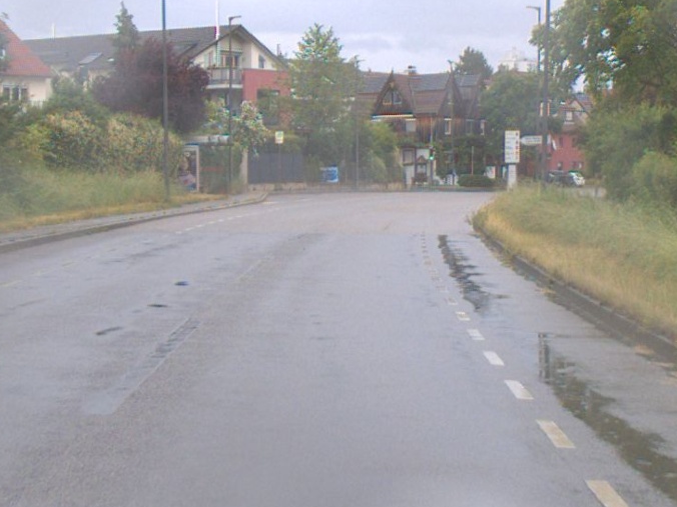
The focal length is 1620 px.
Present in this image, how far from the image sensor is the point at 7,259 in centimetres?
2526

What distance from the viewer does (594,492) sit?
789cm

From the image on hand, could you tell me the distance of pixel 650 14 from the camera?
49.7 metres

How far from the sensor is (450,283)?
22077mm

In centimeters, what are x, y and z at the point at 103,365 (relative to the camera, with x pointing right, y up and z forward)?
(-179, -81, 1237)

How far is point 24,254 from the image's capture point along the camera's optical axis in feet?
85.9

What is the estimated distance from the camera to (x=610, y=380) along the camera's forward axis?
38.8ft

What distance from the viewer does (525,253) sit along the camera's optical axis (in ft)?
90.1

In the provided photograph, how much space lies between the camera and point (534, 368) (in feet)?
42.0

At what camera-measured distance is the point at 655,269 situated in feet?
61.9

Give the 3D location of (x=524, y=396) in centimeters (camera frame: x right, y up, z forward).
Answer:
(128, -94, 1125)
